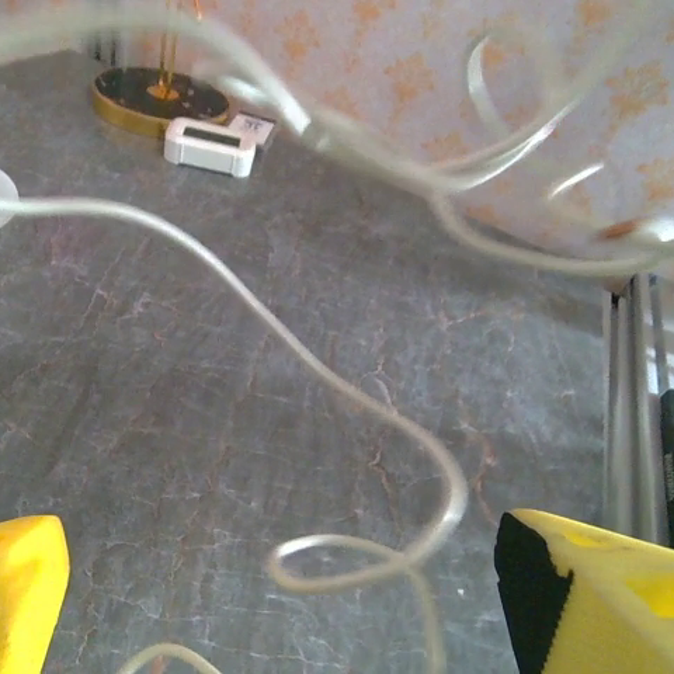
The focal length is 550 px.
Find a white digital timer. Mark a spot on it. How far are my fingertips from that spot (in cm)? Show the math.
Where the fingertips would meet: at (278, 542), depth ≈ 9.4 cm
White digital timer: at (208, 146), depth ≈ 54.0 cm
Forward = object depth - fingertip depth = 54.0 - 9.4 = 44.6 cm
Right of the fingertips ≈ -6.3 cm
Down from the fingertips ≈ -22.2 cm
Total distance = √(forward² + right² + down²) = √(44.6² + (-6.3)² + (-22.2)²) = 50.2 cm
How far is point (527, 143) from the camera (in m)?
0.592
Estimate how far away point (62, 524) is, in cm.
26.4
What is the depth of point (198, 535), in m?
0.275
